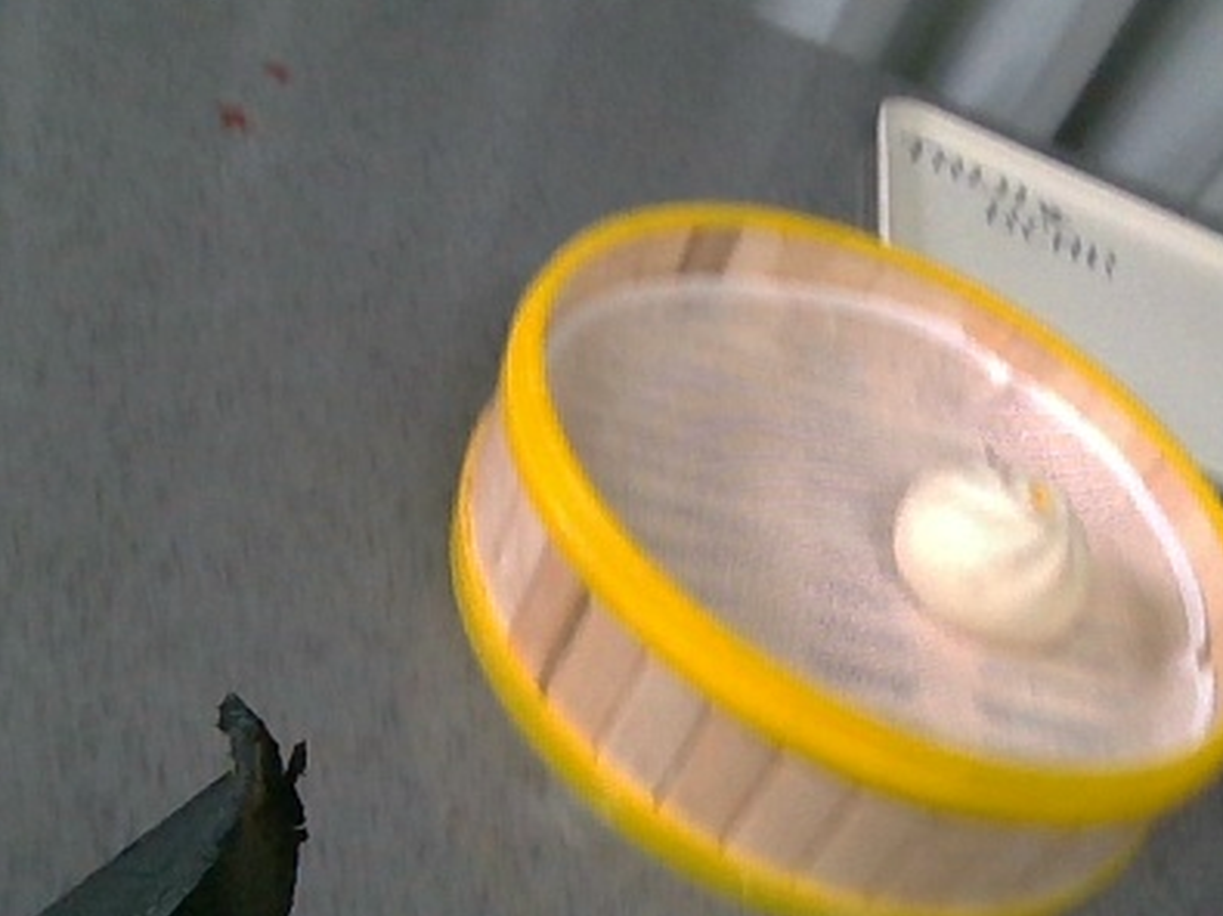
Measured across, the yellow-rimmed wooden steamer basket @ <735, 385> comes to 18.2 cm.
